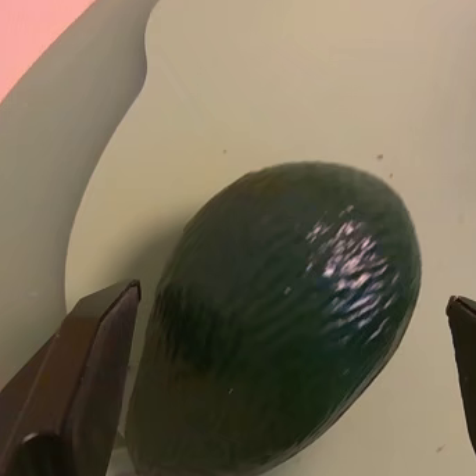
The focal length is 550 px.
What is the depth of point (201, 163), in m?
0.180
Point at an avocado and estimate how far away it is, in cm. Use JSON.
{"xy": [285, 299], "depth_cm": 11.2}
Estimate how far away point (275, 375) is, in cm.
11.4
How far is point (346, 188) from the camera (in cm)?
11.9
